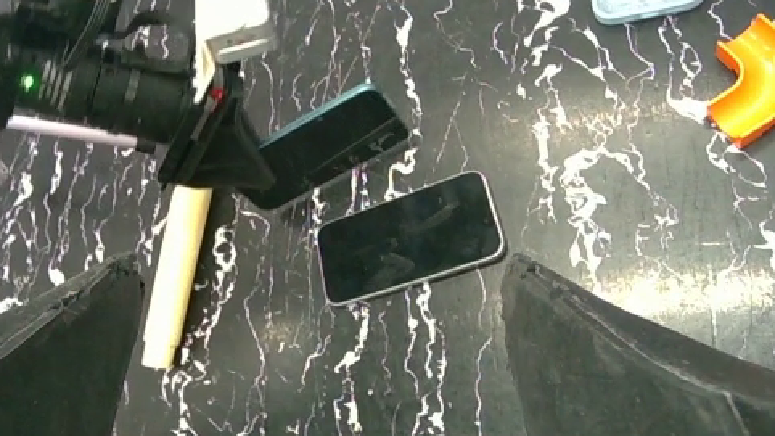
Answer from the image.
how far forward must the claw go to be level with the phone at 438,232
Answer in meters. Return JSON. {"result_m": 0.202}
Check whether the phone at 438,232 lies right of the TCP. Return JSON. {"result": true}
